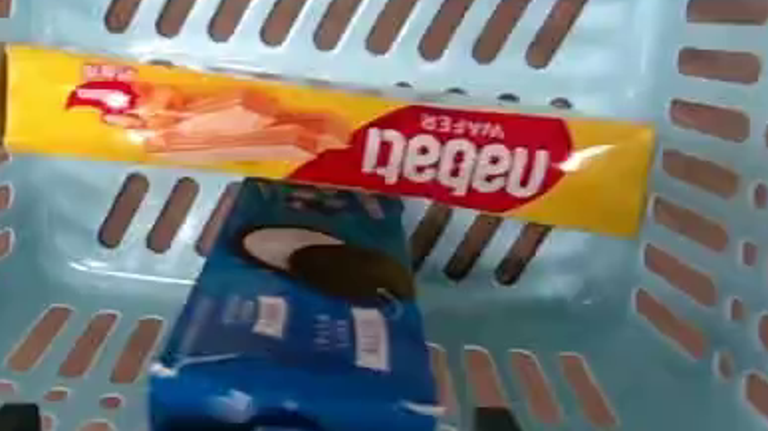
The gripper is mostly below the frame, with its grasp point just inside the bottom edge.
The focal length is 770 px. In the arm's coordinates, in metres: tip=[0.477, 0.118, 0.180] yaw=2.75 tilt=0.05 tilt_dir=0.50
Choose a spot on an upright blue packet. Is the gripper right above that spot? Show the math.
Upright blue packet: pixel (288, 430)
Spot straight below the gripper: (262, 411)
Gap right in the picture ~ 0.006 m
Gap up in the picture ~ -0.004 m
Picture right, in the arm's axes = (cos(yaw), sin(yaw)) = (cos(2.75), sin(2.75)) = (-0.924, 0.382)
Picture up, in the arm's axes = (-sin(yaw), cos(yaw)) = (-0.382, -0.924)
Move = gap right * picture right + gap up * picture up = 0.006 * (-0.924, 0.382) + (-0.004) * (-0.382, -0.924) = (-0.004, 0.006) m
New position = tip + move = (0.477, 0.118) + (-0.004, 0.006) = (0.473, 0.124) m
Distance to move = sqrt((-0.004)**2 + 0.006**2) = 0.007 m
Lined up (within 0.02 m)? 0.007 < 0.02, so yes
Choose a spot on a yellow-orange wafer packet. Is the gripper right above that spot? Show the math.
Yellow-orange wafer packet: pixel (318, 132)
Spot straight below the gripper: (262, 411)
Gap right in the picture ~ 0.010 m
Gap up in the picture ~ 0.051 m
Picture right, in the arm's axes = (cos(yaw), sin(yaw)) = (cos(2.75), sin(2.75)) = (-0.924, 0.382)
Picture up, in the arm's axes = (-sin(yaw), cos(yaw)) = (-0.382, -0.924)
Move = gap right * picture right + gap up * picture up = 0.010 * (-0.924, 0.382) + 0.051 * (-0.382, -0.924) = (-0.029, -0.043) m
New position = tip + move = (0.477, 0.118) + (-0.029, -0.043) = (0.448, 0.075) m
Distance to move = sqrt((-0.029)**2 + (-0.043)**2) = 0.052 m
Lined up (within 0.02 m)? 0.052 >= 0.02, so no
